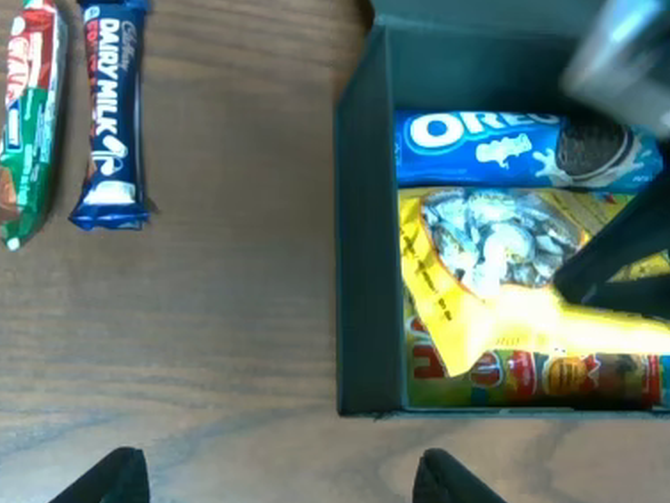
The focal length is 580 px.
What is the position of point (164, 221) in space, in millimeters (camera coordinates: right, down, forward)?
(-92, -16, 304)

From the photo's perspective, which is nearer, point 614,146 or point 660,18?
point 660,18

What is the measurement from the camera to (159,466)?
270 mm

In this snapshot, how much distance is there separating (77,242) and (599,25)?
245 mm

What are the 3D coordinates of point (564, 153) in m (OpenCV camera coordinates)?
(0.122, -0.052, 0.325)

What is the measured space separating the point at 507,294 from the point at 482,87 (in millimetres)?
112

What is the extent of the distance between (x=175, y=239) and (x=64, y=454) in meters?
0.120

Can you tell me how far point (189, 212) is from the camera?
30.9cm

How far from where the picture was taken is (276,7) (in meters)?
0.361

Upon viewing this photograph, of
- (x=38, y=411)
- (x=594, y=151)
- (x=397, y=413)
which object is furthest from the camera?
(x=594, y=151)

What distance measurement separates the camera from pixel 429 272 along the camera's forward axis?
277mm

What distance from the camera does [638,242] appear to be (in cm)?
22.5

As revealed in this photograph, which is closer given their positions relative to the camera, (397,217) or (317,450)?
(397,217)

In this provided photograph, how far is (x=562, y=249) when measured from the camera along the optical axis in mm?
299

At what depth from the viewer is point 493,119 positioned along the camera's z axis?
0.322 meters

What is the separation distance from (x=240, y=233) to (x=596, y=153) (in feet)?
0.647

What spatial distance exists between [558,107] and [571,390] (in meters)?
0.154

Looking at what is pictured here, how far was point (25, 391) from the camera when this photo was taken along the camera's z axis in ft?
0.861

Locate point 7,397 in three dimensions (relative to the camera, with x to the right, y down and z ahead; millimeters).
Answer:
(-157, 70, 260)

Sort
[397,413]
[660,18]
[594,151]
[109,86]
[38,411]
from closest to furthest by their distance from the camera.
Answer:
[660,18]
[397,413]
[38,411]
[109,86]
[594,151]

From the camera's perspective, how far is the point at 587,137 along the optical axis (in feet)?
1.080

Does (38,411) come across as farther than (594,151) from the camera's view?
No

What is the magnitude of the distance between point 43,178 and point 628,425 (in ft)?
1.137
